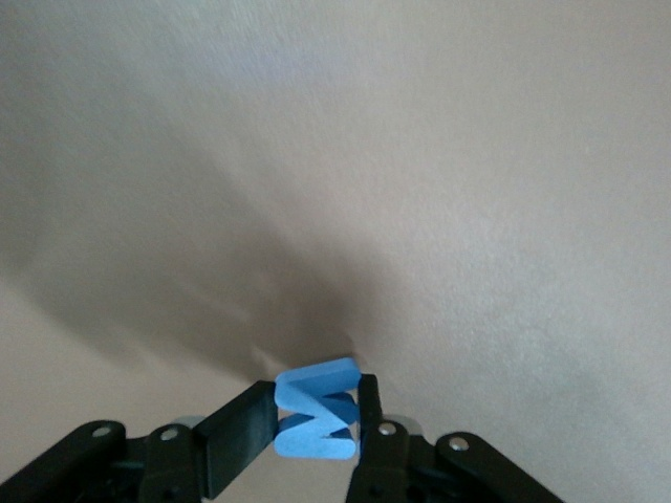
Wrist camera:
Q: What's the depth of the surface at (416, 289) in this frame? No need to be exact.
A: 158 millimetres.
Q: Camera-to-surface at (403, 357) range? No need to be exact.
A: 165 millimetres.
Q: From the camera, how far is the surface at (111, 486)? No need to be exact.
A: 95 millimetres.
